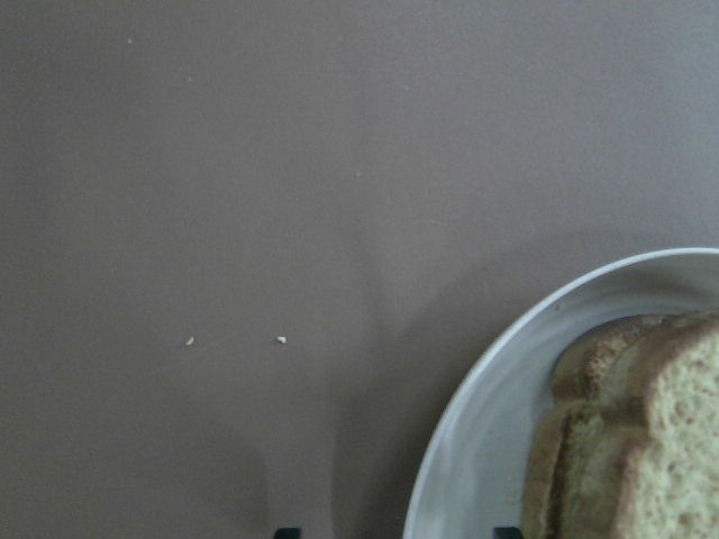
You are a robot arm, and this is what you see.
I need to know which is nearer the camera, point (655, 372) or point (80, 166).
Point (655, 372).
